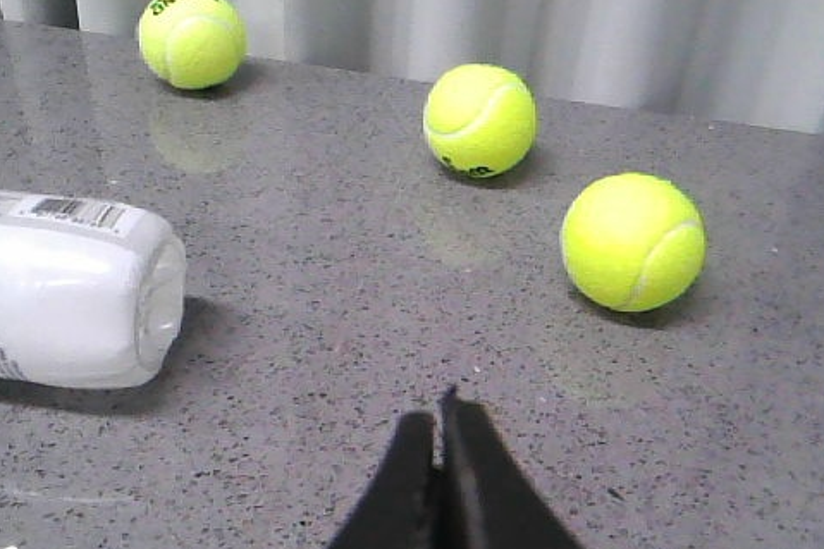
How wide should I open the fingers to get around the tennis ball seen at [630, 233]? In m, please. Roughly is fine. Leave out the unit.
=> 0.07
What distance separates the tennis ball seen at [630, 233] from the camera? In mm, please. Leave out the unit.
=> 384
